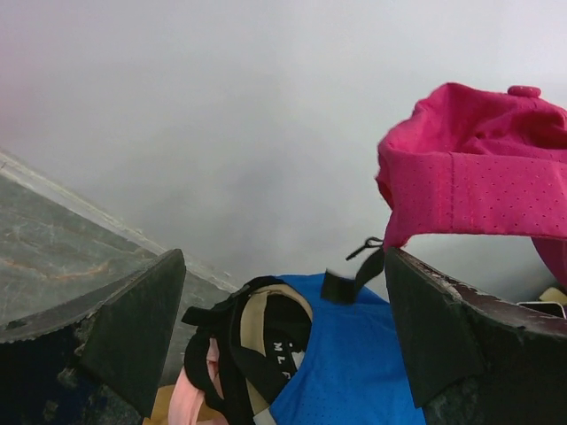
<question>Judging from the image, how far is the spot at (x=126, y=88) from the spot at (x=217, y=226)? Measure in inches.</question>
<answer>I'd say 8.6 inches.</answer>
<question>Who's farther from the camera here, the spot at (x=247, y=195) or the spot at (x=549, y=226)?</question>
<answer>The spot at (x=247, y=195) is the farther one.</answer>
<question>Please compute the straight-line distance between the spot at (x=244, y=98) and the spot at (x=549, y=226). Measure in inches.</question>
<answer>~14.5 inches</answer>
<question>How far apart are the spot at (x=307, y=247) and the spot at (x=247, y=195) in real space, point to point? Measure in inches.</question>
<answer>My estimate is 5.3 inches.</answer>
<question>Depth-wise, how much farther is the spot at (x=217, y=226) than the spot at (x=126, y=88)? Measure in inches.</question>
<answer>4.2 inches farther.</answer>
<question>Please report the distance between the lens and the spot at (x=161, y=43). Measure in inches.</question>
<answer>Maybe 15.2 inches.</answer>
<question>how far away is the spot at (x=244, y=98) from the camera in this shot
Measure in inches.</question>
<answer>Approximately 16.6 inches.</answer>
<question>How far into the scene is the spot at (x=307, y=247), counting from the camera? Measure in inches.</question>
<answer>Roughly 21.9 inches from the viewpoint.</answer>
